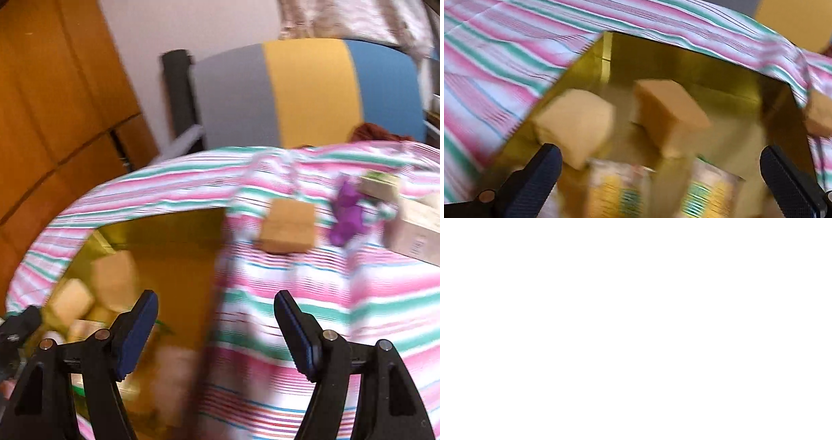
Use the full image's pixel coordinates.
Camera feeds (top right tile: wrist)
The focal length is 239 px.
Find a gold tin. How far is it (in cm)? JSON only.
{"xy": [700, 71], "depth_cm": 32.3}
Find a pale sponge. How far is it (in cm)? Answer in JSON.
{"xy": [576, 127], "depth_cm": 19.5}
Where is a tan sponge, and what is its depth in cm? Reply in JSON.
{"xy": [669, 110], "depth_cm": 21.5}
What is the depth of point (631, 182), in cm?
17.9
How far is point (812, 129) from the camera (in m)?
0.28
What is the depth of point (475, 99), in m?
0.22
